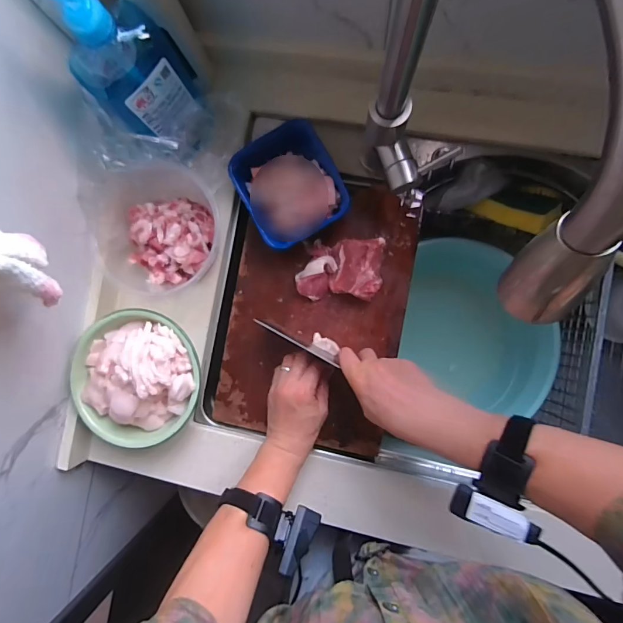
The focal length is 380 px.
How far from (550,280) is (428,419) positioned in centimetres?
19.1

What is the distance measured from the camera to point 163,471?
1.784ft

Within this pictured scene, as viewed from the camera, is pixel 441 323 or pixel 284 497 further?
pixel 441 323

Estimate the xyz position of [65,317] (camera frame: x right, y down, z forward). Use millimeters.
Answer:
(-323, 8, 486)

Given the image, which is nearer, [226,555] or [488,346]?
[226,555]

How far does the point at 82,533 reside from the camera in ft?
2.003

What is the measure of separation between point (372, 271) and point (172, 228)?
10.68 inches

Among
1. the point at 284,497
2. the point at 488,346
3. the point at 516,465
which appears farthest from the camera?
the point at 488,346

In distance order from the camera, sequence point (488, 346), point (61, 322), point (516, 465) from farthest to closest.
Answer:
point (488, 346) > point (61, 322) > point (516, 465)

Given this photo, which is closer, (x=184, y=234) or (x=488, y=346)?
(x=184, y=234)

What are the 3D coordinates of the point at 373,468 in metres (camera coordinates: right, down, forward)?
(0.082, 0.214, 0.525)

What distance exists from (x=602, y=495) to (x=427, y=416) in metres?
0.142

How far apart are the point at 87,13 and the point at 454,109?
1.464 ft

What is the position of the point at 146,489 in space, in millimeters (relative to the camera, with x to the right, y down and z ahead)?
(-366, 391, 826)

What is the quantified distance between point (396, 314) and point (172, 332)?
299 mm

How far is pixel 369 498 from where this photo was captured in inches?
20.50

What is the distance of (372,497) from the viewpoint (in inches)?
20.50

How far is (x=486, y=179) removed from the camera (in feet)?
1.729

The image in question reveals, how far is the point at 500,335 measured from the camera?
65.2cm

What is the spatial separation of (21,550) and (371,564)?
1.475 feet

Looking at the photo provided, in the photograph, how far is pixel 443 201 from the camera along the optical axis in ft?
1.796

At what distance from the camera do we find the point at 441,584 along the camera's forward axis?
32.0 cm

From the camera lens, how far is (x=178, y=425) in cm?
48.3
